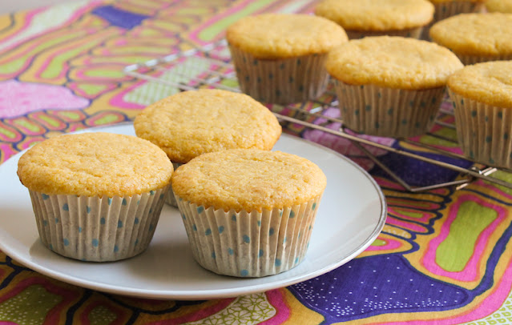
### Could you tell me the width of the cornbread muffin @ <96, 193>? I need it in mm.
70 millimeters.

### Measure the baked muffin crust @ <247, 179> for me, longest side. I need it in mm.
75 millimeters.

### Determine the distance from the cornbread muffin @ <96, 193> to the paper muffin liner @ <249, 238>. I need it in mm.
77 millimeters.

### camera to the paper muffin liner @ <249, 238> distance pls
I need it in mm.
454 millimeters.

